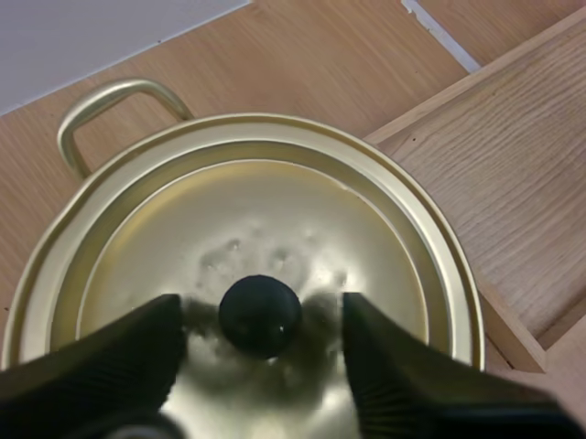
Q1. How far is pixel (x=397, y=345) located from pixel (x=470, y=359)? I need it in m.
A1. About 0.077 m.

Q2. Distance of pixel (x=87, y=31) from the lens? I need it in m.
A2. About 0.251 m.

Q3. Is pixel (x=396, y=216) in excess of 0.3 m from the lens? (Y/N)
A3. N.

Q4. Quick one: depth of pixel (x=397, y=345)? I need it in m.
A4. About 0.077 m.

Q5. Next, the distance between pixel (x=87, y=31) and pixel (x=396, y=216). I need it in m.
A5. About 0.254 m.

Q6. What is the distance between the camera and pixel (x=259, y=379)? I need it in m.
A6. About 0.123 m.

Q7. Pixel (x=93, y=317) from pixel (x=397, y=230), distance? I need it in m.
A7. About 0.124 m.

